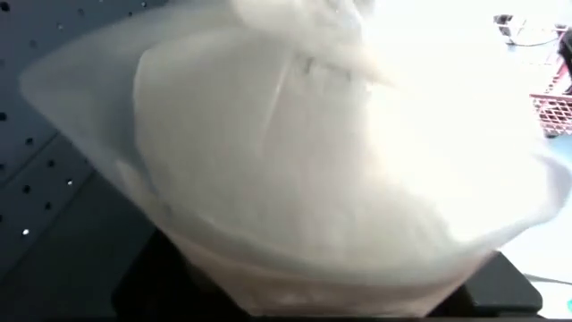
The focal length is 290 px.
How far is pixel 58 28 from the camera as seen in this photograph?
240mm

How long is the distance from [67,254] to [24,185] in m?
0.064

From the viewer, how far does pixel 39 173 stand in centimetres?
24.3

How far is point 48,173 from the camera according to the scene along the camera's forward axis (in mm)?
250

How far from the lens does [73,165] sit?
0.880 feet

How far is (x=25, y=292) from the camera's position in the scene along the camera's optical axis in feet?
0.740

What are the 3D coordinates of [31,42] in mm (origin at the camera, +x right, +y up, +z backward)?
(-189, 93, -222)

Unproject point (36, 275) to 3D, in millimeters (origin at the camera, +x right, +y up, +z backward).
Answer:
(-195, -85, -233)

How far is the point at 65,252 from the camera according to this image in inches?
9.60

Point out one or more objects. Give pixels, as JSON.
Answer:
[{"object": "pack", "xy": [313, 161]}]

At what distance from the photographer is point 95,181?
11.15 inches

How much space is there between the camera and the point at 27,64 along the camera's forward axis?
21.5 cm
